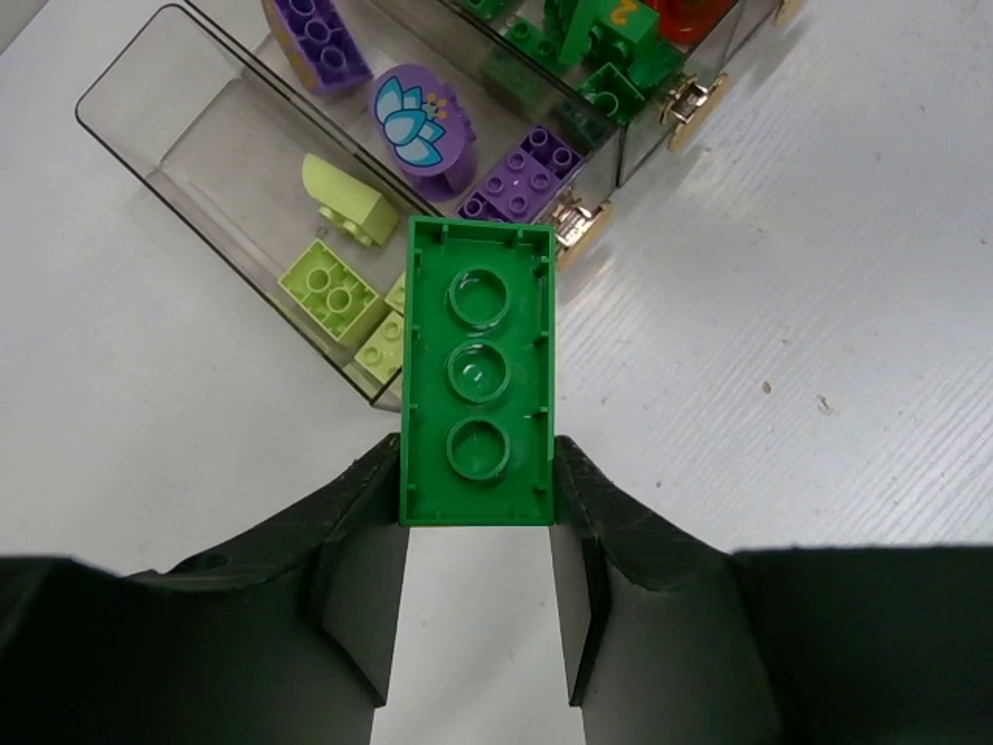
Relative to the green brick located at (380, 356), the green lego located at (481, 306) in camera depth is closer.
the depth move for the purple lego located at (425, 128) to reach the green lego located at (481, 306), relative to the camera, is closer
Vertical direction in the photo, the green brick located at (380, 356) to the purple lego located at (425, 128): up.
